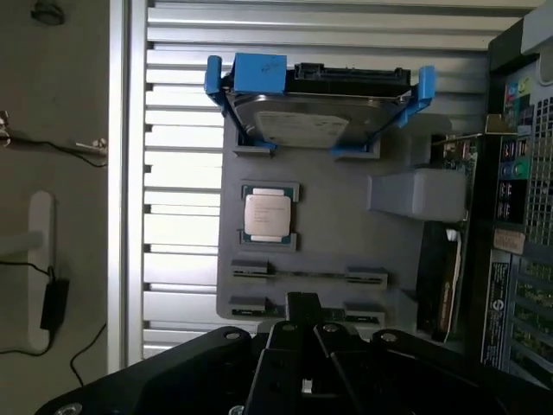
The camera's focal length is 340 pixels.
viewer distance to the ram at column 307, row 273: 33.1 centimeters
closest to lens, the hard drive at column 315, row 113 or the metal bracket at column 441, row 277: the hard drive
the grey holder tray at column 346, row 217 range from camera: 32.8 centimeters
